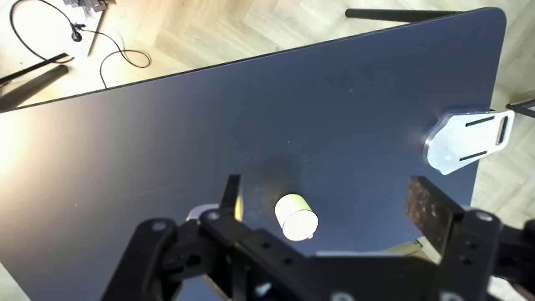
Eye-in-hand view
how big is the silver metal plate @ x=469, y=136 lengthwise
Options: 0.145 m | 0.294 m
0.294 m
